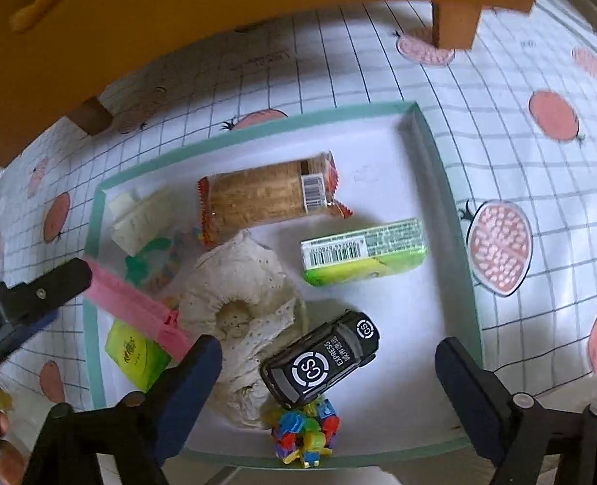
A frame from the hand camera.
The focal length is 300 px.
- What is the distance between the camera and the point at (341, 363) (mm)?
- Approximately 153 mm
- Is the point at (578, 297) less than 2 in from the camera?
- No
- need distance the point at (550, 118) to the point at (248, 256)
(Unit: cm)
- Approximately 30.5 cm
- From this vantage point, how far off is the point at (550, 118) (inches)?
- Approximately 7.6 in
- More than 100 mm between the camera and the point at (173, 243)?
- Yes
